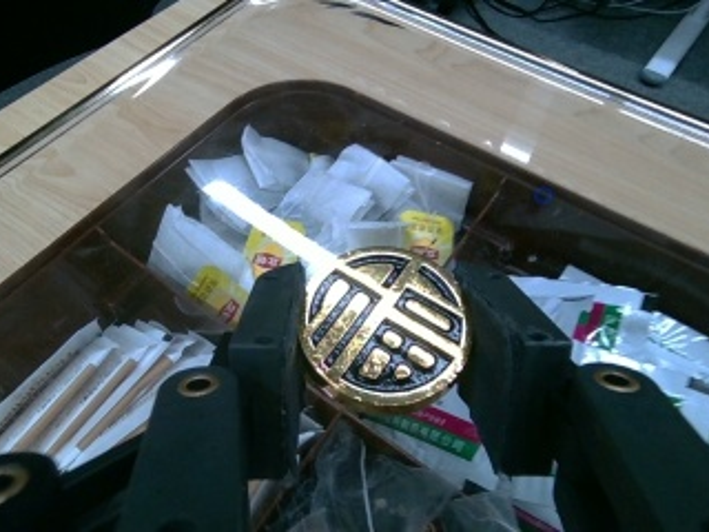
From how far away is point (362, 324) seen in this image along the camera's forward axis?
0.093 metres

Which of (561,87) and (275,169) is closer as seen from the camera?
(275,169)

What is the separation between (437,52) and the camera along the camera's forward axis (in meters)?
0.359

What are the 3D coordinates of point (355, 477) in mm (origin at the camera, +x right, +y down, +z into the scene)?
(0, 65, 148)

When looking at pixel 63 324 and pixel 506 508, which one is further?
pixel 63 324

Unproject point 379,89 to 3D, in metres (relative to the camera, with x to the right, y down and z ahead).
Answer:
(0.017, -0.122, 0.334)

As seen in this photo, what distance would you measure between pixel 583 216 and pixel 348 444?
5.31 inches

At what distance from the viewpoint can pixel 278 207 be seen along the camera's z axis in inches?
8.65

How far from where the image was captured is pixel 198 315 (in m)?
0.185

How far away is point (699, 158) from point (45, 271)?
36.3 cm

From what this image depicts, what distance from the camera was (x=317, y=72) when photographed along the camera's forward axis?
0.343m

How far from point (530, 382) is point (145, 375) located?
0.154 meters

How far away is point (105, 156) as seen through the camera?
0.293 m

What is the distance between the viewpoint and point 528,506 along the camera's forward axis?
148mm

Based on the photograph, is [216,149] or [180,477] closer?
[180,477]

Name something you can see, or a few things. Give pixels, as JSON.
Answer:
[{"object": "clear lid", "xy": [645, 123]}]

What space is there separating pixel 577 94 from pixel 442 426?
273mm

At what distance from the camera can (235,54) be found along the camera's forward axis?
0.352m
